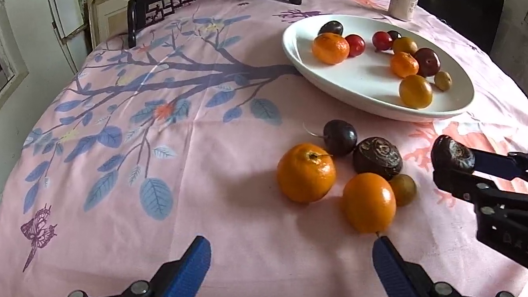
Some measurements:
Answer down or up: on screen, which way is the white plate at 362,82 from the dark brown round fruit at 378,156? up
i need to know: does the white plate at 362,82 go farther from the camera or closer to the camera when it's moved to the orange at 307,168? closer
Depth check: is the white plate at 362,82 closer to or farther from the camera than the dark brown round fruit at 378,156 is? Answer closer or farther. farther
